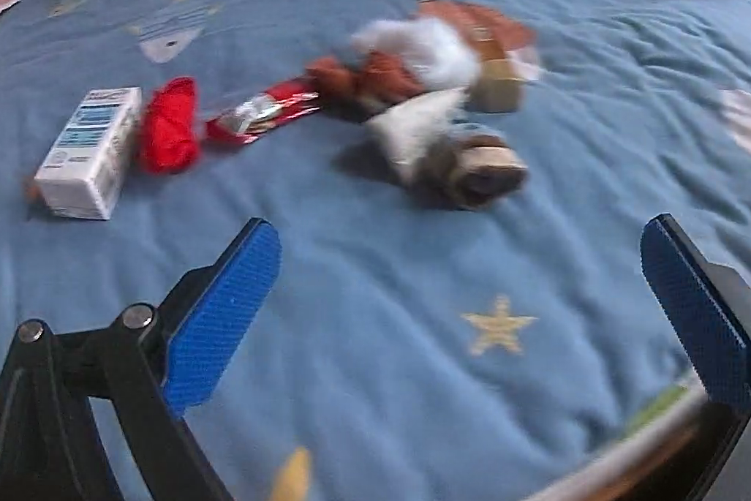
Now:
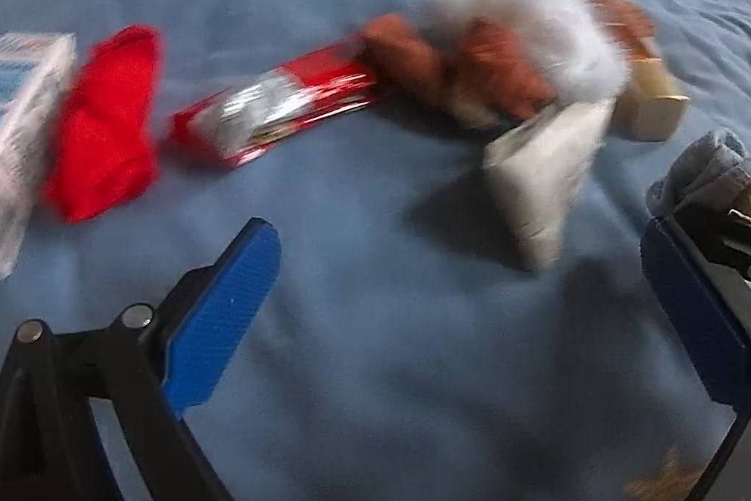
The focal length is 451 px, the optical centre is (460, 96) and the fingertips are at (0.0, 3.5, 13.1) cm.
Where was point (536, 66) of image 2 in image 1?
[407, 73]
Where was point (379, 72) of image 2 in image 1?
[321, 90]
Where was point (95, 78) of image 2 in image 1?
[162, 104]
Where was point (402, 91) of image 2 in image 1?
[335, 98]
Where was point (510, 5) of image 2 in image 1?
[396, 39]
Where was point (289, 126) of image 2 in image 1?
[271, 122]
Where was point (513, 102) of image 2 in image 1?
[395, 95]
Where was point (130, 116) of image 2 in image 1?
[183, 122]
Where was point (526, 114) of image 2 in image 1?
[401, 101]
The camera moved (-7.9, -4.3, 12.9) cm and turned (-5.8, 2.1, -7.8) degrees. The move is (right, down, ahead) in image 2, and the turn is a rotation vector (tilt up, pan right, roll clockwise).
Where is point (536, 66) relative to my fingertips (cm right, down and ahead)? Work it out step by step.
In image 1: (407, 73)
Lens distortion: small
Without the rotation = (407, 73) rotated by (5.8, -2.1, 7.8) degrees = (396, 18)
Disparity in x = 396 − 536 = -140 px
Pixels from centre = 396 − 460 = -64 px
Depth = (focal length × move right − pixels from centre × move ahead) / disparity = (451 × (-7.9) − (-64) × 12.9) / (-140) = (-3562.9 − (-825.6)) / (-140) = -2737.3 / (-140) = 19.6 cm
Right of the camera = (x − centre x) × depth / focal length = (536 − 460) × 19.6 / 451 = 3.3 cm
Down from the camera = (y − centre y) × depth / focal length = (66 − 96) × 19.6 / 451 = -1.3 cm
Offset = (right, down, depth) − fingertips = (3.3, -1.3, 19.6) − (0.0, 3.5, 13.1) = (3.3, -4.8, 6.5) cm
Would the fingertips close on that exact spot? no
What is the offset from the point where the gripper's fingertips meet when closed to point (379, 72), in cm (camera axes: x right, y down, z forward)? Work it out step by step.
In image 1: (321, 90)
Lens distortion: too large to triangulate
Depth ≈ 19.9 cm
Right of the camera = (x − centre x) × depth / focal length = (379 − 460) × 19.9 / 451 = -3.6 cm
Down from the camera = (y − centre y) × depth / focal length = (72 − 96) × 19.9 / 451 = -1.1 cm
Offset = (right, down, depth) − fingertips = (-3.6, -1.1, 19.9) − (0.0, 3.5, 13.1) = (-3.6, -4.6, 6.8) cm
Would the fingertips close on that exact spot? no
